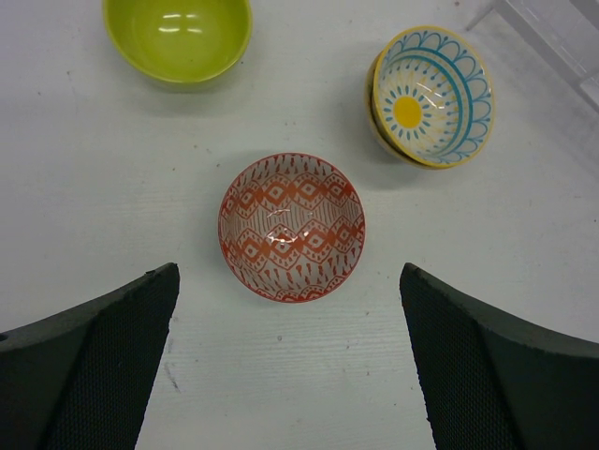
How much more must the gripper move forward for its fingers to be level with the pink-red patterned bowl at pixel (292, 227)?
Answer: 14.1 centimetres.
